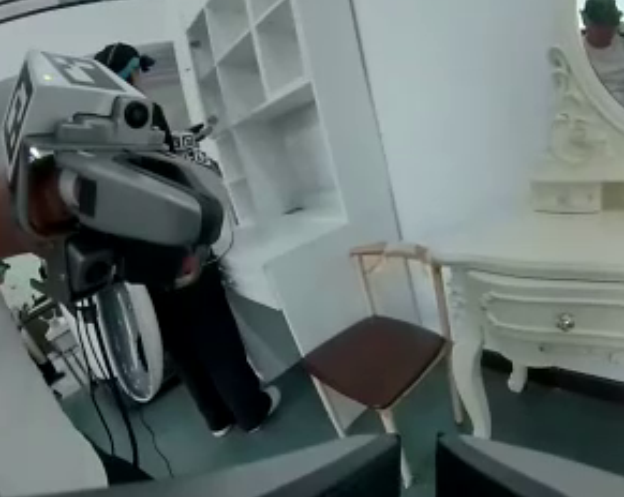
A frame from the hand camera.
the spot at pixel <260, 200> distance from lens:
179.0 cm.
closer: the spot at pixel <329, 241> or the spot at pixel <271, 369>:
The spot at pixel <329, 241>.
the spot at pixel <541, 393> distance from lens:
95.9 cm.
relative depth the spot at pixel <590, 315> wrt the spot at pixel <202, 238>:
22.1 cm.
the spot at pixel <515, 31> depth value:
70.9 cm.
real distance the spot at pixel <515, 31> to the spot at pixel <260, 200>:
139.3 cm.
